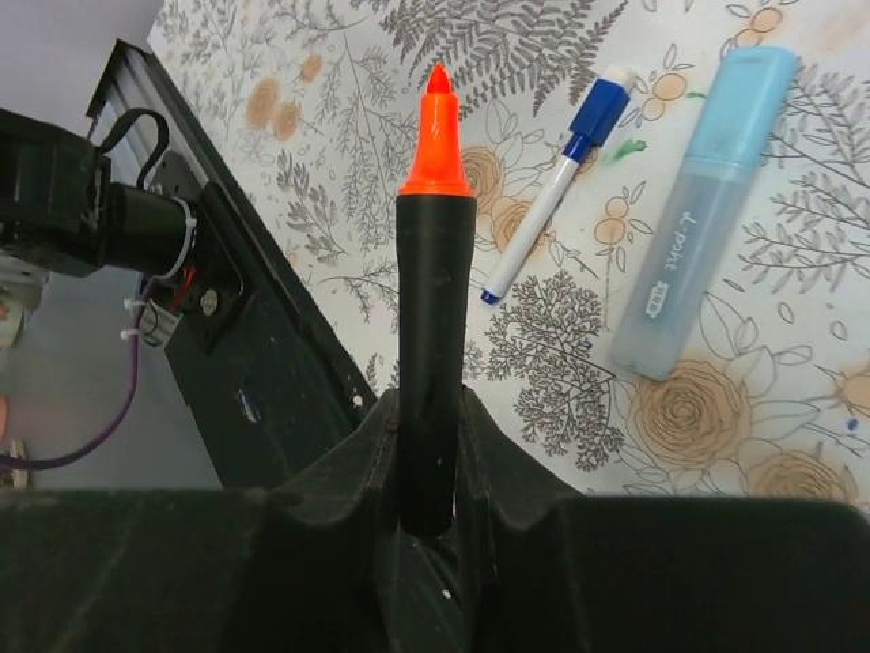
What distance is the light-blue marker near (751, 87) from the camera at?
Answer: 17.6 centimeters
Does the width of the light-blue marker near (751, 87) exceed 1 centimeter? (yes/no)
Answer: yes
Which is farther out, the white pen or the bright orange cap?
Answer: the white pen
If you measured the light-blue marker near (751, 87) with a tape, what would you get along its longest side?
Answer: 11.7 centimeters
Straight-line distance, the light-blue marker near (751, 87) to the white pen near (602, 108)?
Answer: 5.5 centimeters
